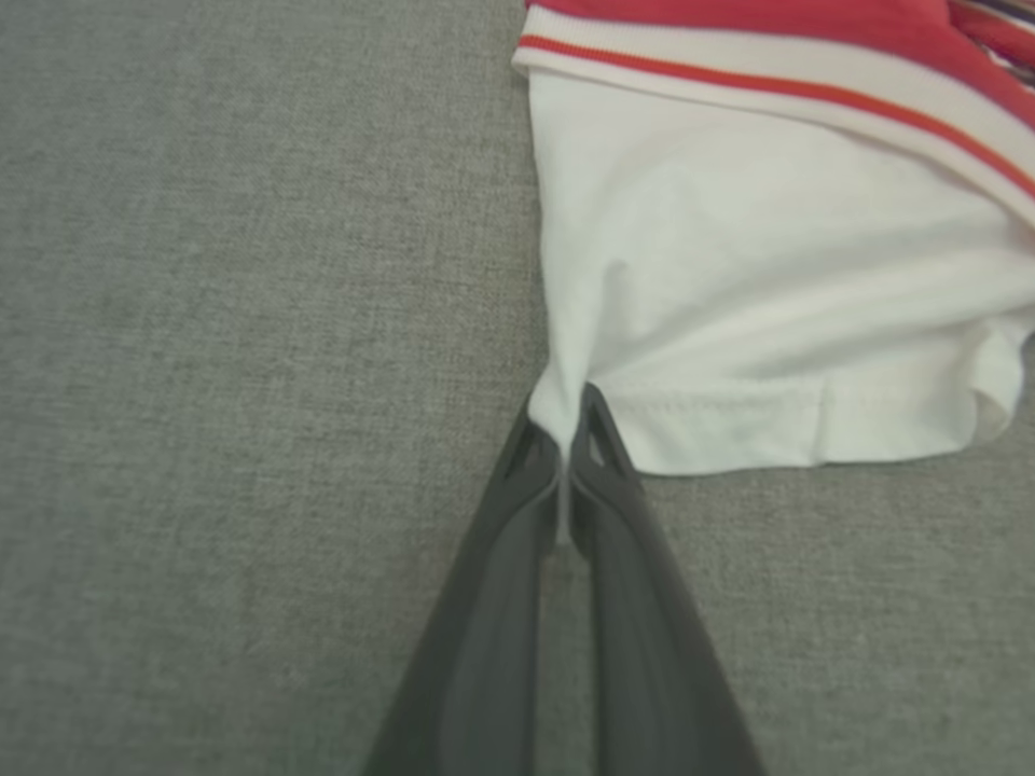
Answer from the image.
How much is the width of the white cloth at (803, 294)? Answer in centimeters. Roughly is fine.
10 cm

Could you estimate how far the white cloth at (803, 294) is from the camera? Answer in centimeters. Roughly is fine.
11 cm

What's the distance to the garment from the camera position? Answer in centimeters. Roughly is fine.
11 cm

